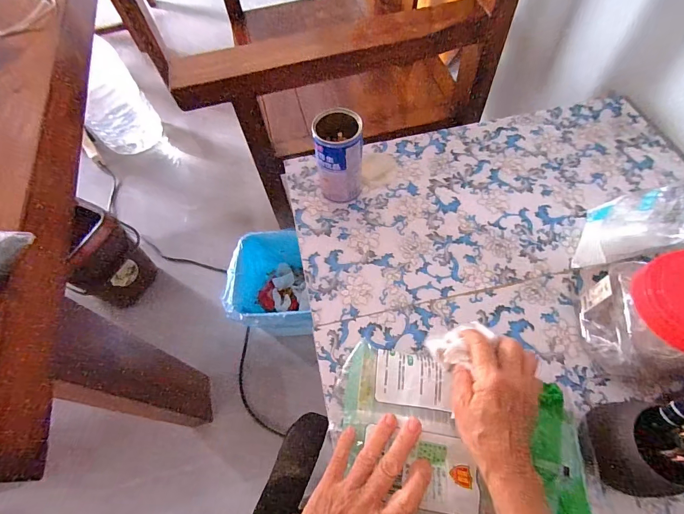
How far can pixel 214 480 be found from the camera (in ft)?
2.938

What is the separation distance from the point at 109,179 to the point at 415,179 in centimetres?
136.1

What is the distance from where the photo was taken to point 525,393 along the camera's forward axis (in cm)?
32.8

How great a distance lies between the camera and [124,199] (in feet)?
4.371

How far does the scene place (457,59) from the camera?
733 mm

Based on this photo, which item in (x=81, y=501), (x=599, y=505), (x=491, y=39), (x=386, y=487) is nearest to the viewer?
(x=386, y=487)

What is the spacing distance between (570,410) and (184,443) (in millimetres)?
880

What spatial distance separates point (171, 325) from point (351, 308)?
91.9 centimetres

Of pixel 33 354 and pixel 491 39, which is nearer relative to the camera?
pixel 33 354

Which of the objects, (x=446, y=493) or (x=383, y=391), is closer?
(x=446, y=493)

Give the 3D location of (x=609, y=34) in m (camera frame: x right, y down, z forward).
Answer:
(0.486, -0.403, 0.664)

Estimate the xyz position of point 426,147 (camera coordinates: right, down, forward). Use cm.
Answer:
(14.1, -18.3, 61.0)

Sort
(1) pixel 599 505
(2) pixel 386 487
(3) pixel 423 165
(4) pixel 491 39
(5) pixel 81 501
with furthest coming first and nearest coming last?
(5) pixel 81 501 > (4) pixel 491 39 > (3) pixel 423 165 > (1) pixel 599 505 > (2) pixel 386 487

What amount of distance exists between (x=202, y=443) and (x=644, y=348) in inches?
36.90

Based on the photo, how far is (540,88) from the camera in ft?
2.712

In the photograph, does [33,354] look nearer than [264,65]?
Yes

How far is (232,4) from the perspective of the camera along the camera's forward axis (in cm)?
104.0

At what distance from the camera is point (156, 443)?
0.900m

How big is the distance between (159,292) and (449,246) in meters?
0.962

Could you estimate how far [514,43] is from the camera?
0.847 metres

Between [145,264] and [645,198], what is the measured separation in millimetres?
1149

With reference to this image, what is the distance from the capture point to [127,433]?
89.5 centimetres

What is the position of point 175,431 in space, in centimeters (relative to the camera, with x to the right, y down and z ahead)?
(-41.8, 43.7, 92.1)
